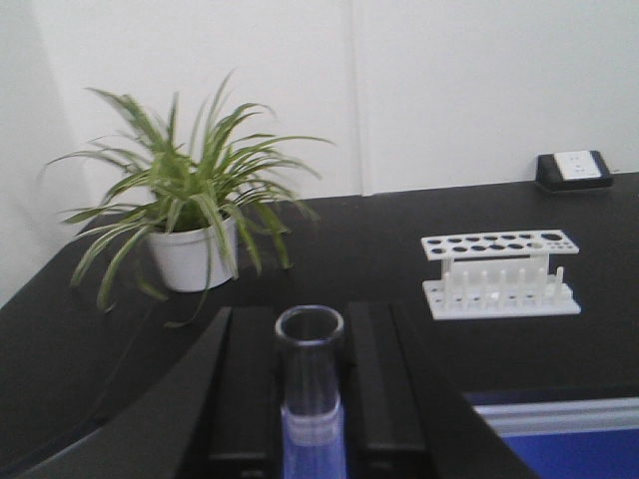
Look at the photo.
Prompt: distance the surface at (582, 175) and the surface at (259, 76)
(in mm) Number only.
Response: 800

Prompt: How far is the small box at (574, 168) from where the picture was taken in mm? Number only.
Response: 1194

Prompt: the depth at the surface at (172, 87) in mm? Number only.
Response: 1168

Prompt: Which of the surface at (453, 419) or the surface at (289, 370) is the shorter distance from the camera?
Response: surface at (453, 419)

